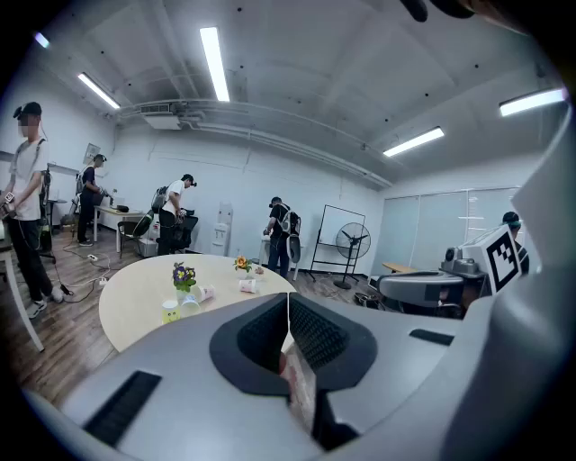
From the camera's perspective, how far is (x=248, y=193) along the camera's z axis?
2.890 metres

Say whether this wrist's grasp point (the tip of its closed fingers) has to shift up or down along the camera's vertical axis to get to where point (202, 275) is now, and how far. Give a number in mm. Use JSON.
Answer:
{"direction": "down", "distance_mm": 229}

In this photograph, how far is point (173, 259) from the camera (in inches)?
29.87

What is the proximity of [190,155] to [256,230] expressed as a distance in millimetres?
2385

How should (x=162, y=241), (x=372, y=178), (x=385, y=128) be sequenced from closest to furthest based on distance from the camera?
(x=162, y=241)
(x=385, y=128)
(x=372, y=178)

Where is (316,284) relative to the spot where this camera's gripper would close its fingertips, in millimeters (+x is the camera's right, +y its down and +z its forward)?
(604, 1131, 2502)

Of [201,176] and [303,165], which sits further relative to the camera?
[303,165]

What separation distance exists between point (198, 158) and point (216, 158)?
44.3cm

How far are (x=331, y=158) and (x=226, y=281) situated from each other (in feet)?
9.832

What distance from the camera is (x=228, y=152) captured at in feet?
9.050

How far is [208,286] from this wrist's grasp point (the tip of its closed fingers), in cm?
57.0

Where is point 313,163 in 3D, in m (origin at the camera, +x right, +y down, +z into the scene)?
(0.683, -1.591, 3.184)

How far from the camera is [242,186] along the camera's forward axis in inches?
112.53

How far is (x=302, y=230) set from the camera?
124.46 inches

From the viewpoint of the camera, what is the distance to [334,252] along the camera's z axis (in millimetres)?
3227

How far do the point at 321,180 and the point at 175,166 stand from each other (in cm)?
353.6

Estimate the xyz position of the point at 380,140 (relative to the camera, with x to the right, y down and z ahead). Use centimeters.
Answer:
(207.0, -192.1, 234.4)

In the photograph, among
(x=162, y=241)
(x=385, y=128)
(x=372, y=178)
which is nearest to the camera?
(x=162, y=241)

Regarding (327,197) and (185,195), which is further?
(327,197)

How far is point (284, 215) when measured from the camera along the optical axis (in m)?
2.084

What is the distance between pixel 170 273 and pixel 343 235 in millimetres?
2996

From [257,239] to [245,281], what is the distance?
92.80 inches

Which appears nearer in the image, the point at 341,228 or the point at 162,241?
the point at 162,241

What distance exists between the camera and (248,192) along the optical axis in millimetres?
2890

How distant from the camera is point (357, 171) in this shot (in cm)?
298.7

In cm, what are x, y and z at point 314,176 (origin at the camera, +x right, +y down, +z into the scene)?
(69.4, -123.4, 319.7)

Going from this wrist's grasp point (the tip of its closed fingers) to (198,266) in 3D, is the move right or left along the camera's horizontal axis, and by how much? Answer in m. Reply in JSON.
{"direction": "left", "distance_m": 0.582}
